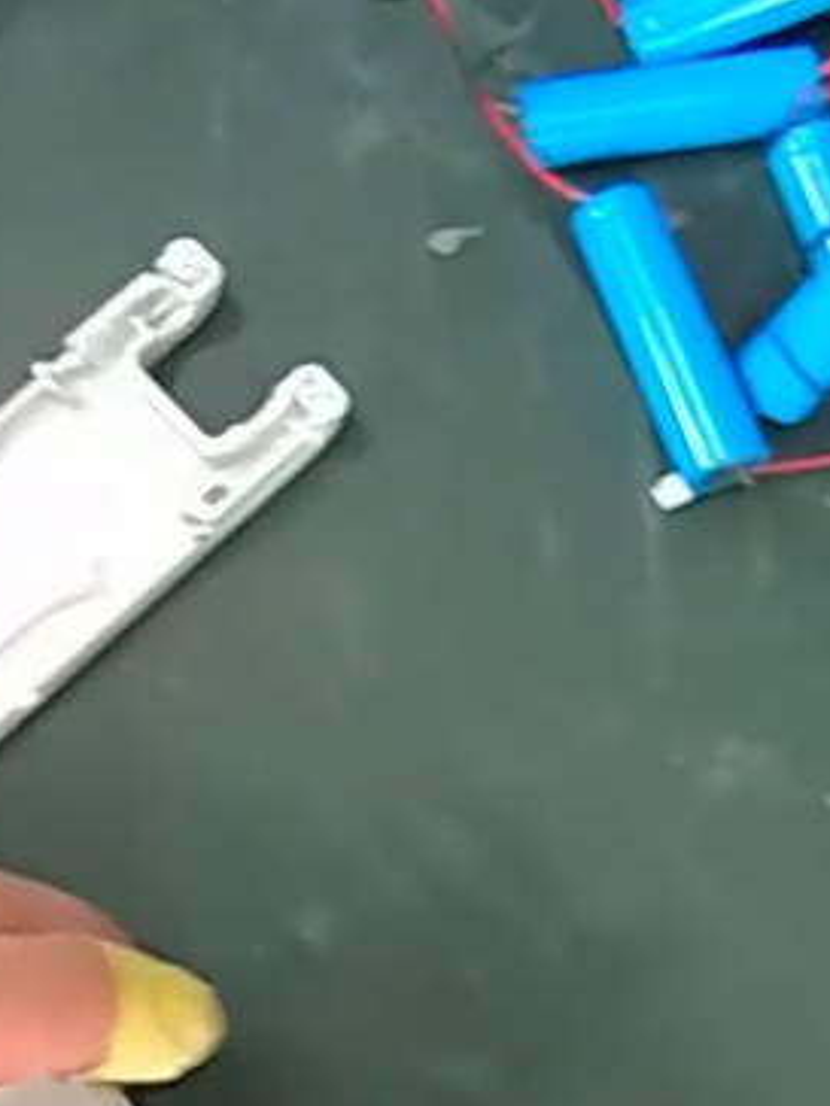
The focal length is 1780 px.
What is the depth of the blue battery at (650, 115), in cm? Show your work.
Opposite edges: (519, 129), (824, 87)
True size ≈ 5.1 cm
Size in the image = √((824 − 519)² + (129 − 87)²) = 308 px
Distance from the camera = focal length × true size ÷ size in the image = 1780 × 5.1 ÷ 308 = 29.5 cm
